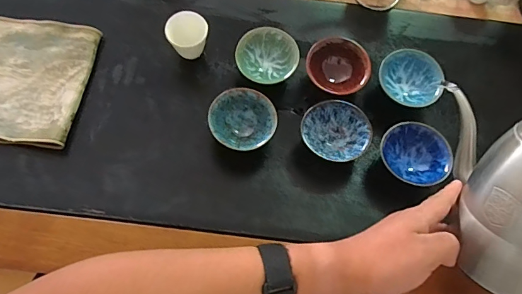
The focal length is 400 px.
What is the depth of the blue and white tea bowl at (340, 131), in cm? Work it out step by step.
Edges: (300, 131), (372, 131)
Actual span ≈ 9.4 cm
Apparent span = 372 - 300 = 72 px
Distance from the camera = focal length · actual span / apparent span = 400 · 9.4 / 72 = 52.2 cm
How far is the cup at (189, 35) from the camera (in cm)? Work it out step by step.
Edges: (186, 10), (186, 59)
Actual span ≈ 6.7 cm
Apparent span = 59 - 10 = 49 px
Distance from the camera = focal length · actual span / apparent span = 400 · 6.7 / 49 = 54.7 cm
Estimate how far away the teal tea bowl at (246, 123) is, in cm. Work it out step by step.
Edges: (207, 119), (277, 119)
Actual span ≈ 9.1 cm
Apparent span = 277 - 207 = 70 px
Distance from the camera = focal length · actual span / apparent span = 400 · 9.1 / 70 = 52.0 cm
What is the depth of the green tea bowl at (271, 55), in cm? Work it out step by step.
Edges: (234, 55), (300, 55)
Actual span ≈ 9.1 cm
Apparent span = 300 - 234 = 66 px
Distance from the camera = focal length · actual span / apparent span = 400 · 9.1 / 66 = 55.2 cm
